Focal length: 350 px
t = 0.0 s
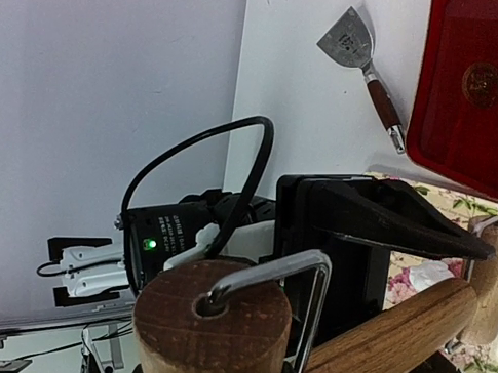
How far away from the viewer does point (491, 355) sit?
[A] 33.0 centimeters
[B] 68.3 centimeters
A
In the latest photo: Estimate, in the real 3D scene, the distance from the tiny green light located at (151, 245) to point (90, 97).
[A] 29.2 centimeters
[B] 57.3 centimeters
B
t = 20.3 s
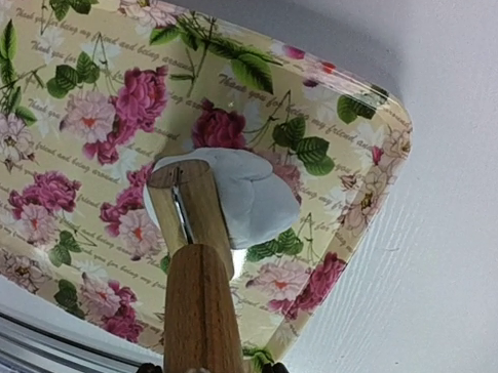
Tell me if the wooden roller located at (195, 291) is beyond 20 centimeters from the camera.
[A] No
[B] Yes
A
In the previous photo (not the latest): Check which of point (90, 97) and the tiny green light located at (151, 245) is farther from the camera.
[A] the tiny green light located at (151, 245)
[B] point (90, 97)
B
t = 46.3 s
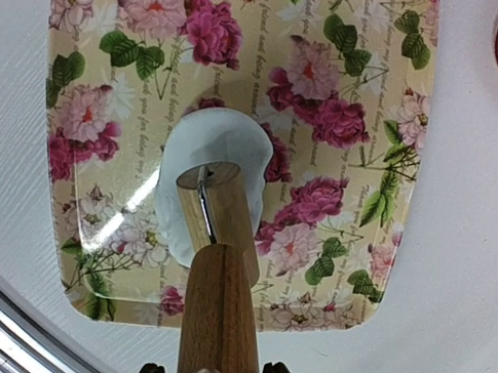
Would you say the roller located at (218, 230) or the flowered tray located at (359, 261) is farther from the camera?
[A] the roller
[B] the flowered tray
B
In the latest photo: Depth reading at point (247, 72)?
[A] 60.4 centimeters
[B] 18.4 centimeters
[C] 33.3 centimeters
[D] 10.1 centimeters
B
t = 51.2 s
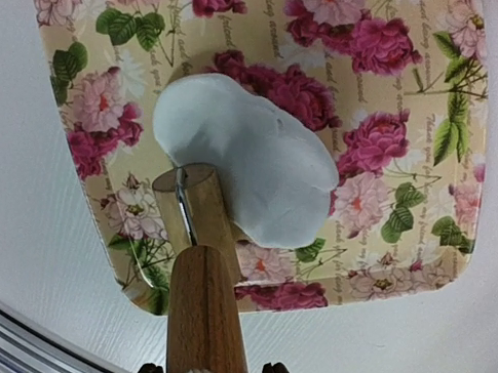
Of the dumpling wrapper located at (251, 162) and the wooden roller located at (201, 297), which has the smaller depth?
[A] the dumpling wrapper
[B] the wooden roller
B
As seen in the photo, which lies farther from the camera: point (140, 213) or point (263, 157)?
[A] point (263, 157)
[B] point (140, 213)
B
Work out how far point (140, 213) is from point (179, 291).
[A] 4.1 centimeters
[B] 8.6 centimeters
B
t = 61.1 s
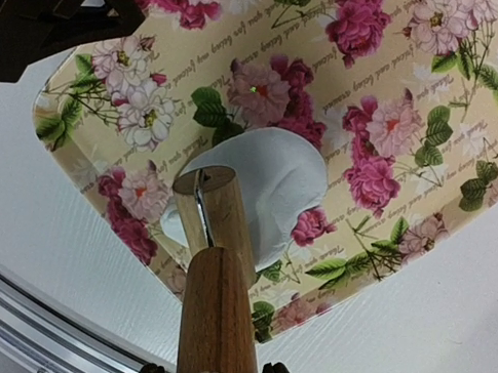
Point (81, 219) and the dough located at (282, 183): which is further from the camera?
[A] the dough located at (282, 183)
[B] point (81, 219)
B
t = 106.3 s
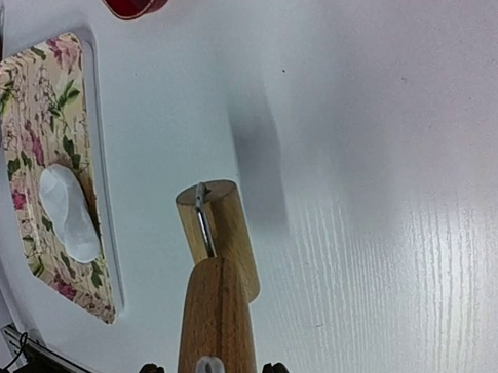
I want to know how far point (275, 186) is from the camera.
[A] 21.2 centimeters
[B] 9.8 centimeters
A
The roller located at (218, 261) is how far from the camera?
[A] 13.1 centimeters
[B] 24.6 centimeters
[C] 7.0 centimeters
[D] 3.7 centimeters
A
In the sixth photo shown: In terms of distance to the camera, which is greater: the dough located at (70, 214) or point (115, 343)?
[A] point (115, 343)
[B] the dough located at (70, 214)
A
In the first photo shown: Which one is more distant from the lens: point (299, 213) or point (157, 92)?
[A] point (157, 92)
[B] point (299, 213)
A
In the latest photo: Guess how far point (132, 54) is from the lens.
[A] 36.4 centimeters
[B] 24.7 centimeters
B
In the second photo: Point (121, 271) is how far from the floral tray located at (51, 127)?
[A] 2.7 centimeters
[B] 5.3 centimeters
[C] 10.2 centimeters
C
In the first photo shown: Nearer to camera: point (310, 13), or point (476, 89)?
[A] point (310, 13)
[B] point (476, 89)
B
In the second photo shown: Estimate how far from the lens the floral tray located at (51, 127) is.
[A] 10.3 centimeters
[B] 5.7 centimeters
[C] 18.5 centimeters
C
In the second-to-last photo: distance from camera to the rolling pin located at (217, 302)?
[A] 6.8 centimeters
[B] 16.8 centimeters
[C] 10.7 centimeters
C
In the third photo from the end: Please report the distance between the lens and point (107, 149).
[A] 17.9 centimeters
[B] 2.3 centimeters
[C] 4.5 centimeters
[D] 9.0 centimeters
A
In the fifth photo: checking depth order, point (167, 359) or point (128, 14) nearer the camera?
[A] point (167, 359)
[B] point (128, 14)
B
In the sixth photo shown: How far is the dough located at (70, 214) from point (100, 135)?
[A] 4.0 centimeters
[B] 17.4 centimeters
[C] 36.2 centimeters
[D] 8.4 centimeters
D
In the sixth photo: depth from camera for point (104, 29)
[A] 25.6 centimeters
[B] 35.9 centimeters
A
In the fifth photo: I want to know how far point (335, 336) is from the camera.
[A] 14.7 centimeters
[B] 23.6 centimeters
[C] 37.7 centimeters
B
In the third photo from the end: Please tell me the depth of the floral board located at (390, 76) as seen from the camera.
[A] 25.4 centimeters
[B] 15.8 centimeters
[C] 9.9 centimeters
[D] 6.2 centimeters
B
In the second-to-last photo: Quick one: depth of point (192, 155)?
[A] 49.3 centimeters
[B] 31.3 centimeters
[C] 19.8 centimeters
C
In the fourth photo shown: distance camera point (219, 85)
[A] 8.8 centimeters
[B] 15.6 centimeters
B
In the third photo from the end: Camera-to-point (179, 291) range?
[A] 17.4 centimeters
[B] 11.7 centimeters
B
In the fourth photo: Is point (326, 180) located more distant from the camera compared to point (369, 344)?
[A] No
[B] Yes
A
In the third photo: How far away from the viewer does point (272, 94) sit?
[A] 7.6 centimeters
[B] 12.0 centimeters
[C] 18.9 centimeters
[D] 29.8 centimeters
C
